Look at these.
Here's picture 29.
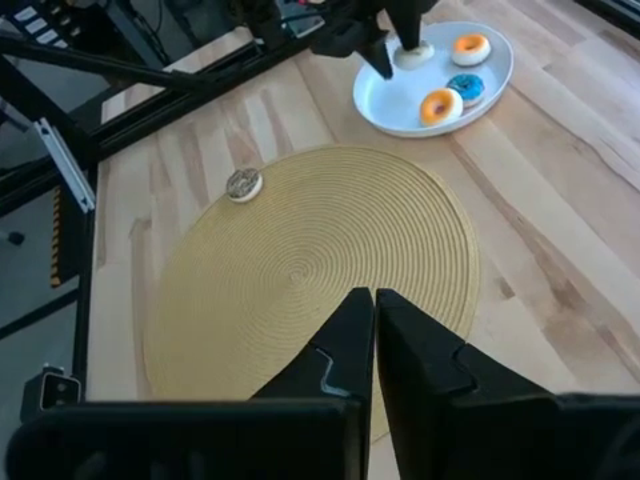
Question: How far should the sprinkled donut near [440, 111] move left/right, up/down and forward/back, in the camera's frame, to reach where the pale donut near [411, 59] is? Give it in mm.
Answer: Left by 30 mm / up by 66 mm / forward by 17 mm.

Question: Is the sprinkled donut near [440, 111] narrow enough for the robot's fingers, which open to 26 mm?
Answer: No.

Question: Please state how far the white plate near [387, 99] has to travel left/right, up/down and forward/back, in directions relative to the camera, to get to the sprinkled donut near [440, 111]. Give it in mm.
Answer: Right by 53 mm / down by 36 mm / back by 69 mm.

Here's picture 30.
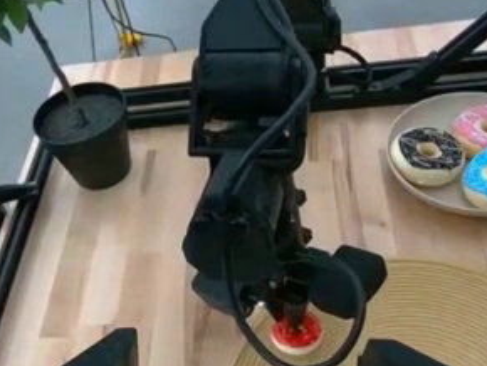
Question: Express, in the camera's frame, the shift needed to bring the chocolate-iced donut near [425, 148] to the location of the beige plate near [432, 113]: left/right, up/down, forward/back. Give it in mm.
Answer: Right by 27 mm / up by 53 mm / forward by 44 mm.

